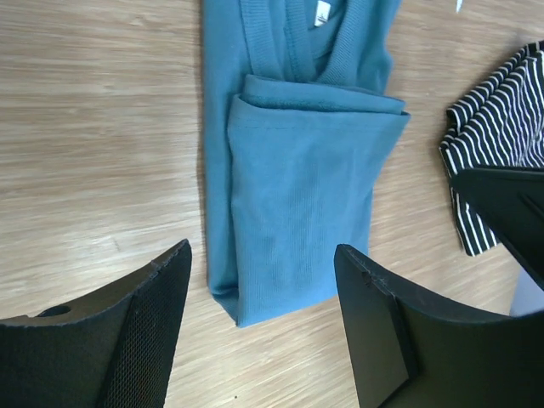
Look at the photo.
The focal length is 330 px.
How far away does point (303,25) sit from the point where this was shot?
Options: 8.6 inches | 1.8 inches | 4.0 inches | 0.9 inches
8.6 inches
How far does the camera sit from point (431,287)?
Options: 29.8 inches | 53.3 inches | 16.7 inches | 9.3 inches
16.7 inches
Quick one: depth of point (283,30)?
Options: 2.7 inches | 4.7 inches | 8.3 inches
8.3 inches
